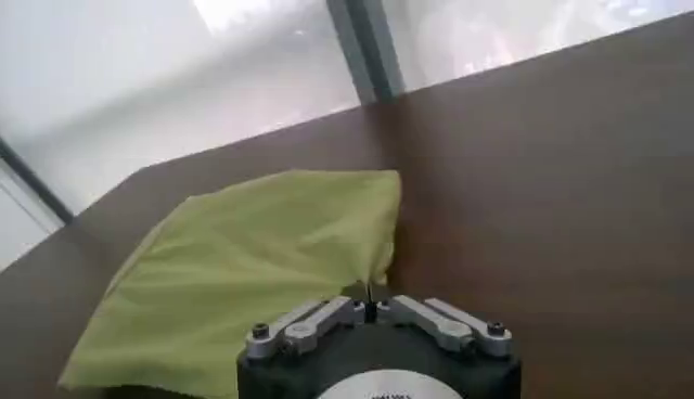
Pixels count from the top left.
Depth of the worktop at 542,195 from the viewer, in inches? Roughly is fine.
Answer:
10
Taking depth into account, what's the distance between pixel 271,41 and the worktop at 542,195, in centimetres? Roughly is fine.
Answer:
66
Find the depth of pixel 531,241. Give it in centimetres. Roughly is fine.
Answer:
22
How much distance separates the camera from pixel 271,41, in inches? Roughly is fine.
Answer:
29
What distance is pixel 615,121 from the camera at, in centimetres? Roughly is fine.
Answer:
30
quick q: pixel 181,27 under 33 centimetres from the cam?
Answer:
no
